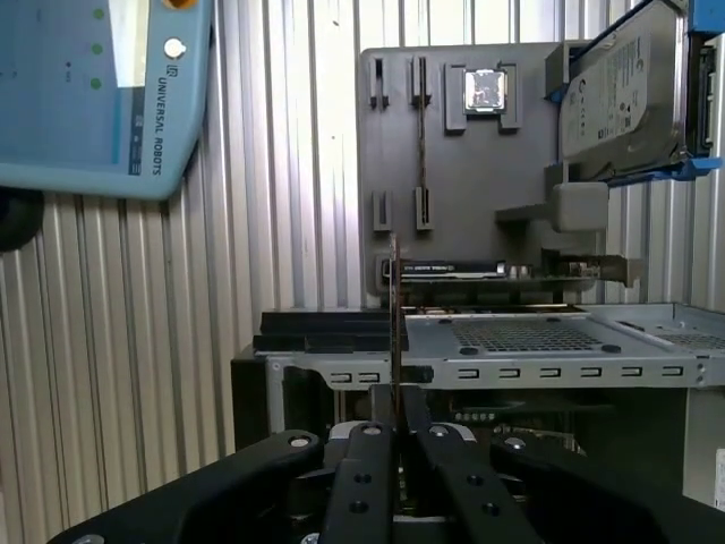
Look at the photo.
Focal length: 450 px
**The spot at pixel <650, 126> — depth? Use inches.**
Roughly 10.6 in.

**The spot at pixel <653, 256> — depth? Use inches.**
Roughly 16.0 in.

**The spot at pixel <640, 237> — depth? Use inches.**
Roughly 15.9 in.

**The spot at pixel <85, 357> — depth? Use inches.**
Roughly 16.6 in.

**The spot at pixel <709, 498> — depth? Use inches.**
Roughly 10.3 in.

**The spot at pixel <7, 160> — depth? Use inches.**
Roughly 14.7 in.

